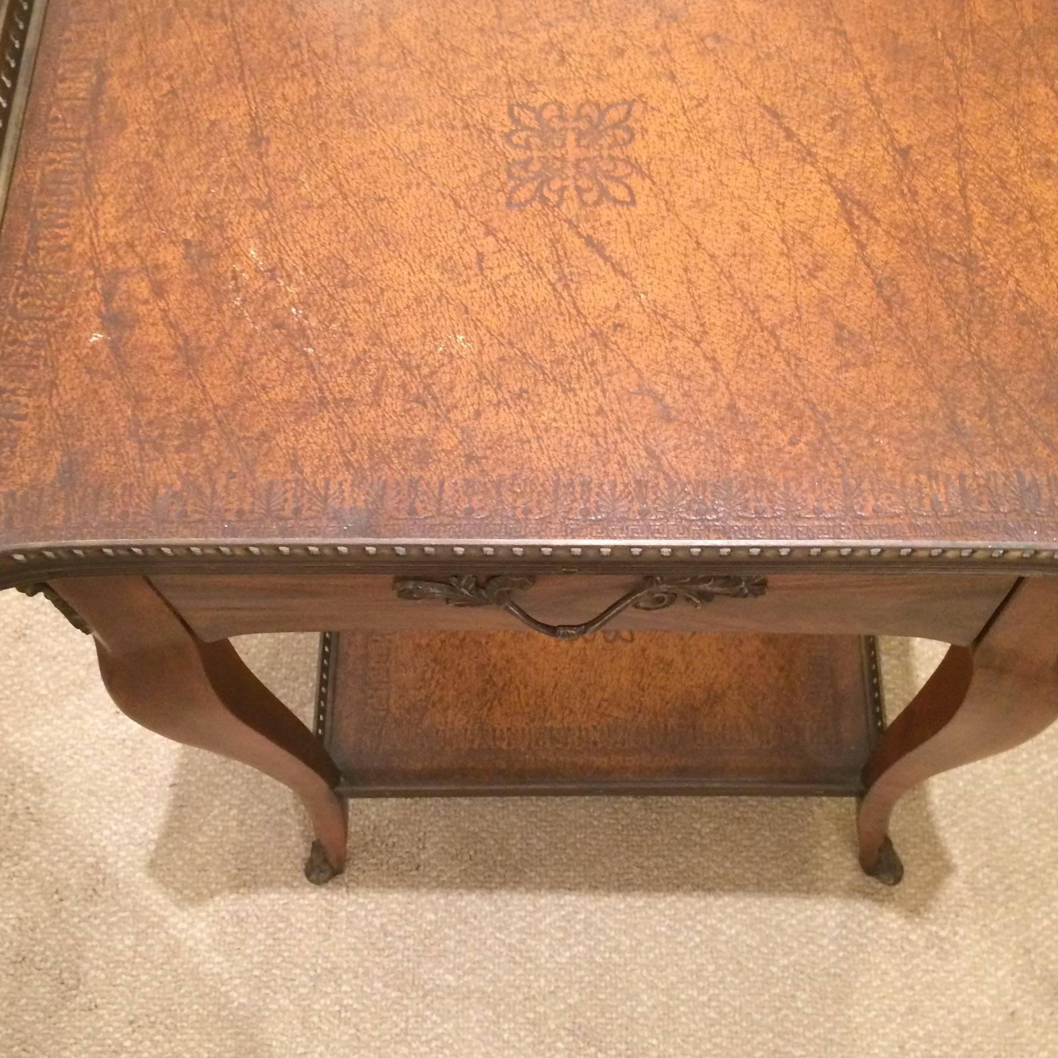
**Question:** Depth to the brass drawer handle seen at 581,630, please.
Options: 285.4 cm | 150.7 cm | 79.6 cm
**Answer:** 79.6 cm

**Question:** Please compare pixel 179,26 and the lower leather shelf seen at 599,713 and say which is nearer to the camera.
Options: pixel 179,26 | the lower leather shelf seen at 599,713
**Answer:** pixel 179,26

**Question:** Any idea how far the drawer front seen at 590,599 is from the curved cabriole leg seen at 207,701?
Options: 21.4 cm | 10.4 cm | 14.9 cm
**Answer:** 21.4 cm

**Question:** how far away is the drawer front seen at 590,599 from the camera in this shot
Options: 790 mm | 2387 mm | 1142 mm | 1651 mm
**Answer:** 790 mm

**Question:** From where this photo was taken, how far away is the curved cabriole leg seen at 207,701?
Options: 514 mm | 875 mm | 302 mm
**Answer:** 875 mm

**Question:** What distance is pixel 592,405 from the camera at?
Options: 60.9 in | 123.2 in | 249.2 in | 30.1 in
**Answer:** 30.1 in

